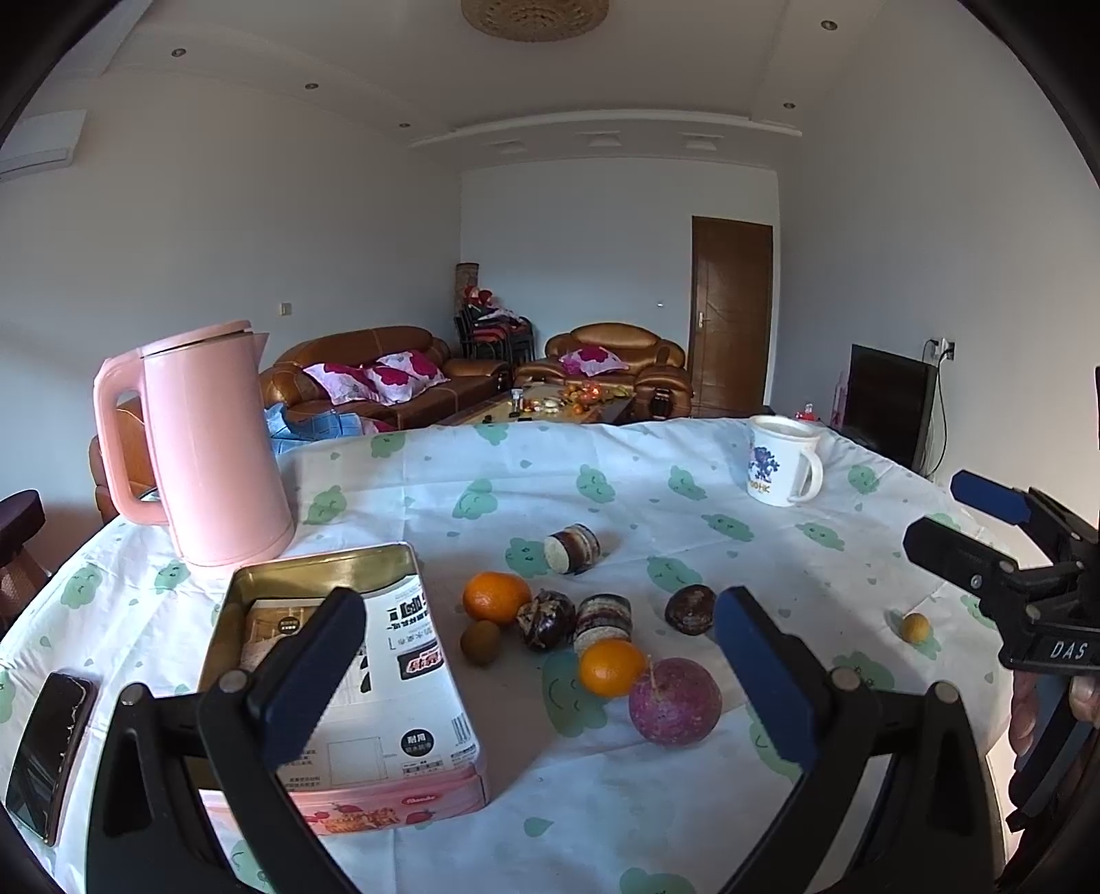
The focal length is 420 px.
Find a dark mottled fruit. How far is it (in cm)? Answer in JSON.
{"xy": [689, 609], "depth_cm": 27.4}
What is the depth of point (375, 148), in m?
2.723
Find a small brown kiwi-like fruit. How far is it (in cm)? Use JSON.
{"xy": [479, 644], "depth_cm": 24.9}
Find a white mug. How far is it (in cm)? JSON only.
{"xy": [784, 457], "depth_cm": 44.1}
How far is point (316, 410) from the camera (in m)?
2.041
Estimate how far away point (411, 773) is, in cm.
17.0
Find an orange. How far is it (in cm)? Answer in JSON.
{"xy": [494, 597], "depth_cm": 27.0}
